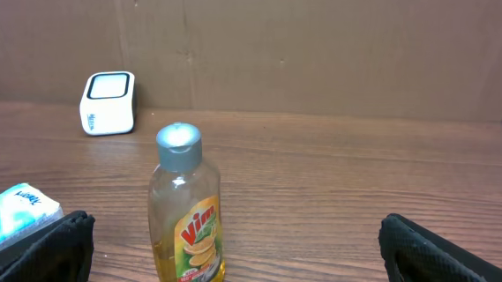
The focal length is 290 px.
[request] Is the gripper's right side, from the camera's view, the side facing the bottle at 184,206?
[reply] no
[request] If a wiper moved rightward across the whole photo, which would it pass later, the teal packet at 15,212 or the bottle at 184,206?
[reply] the bottle
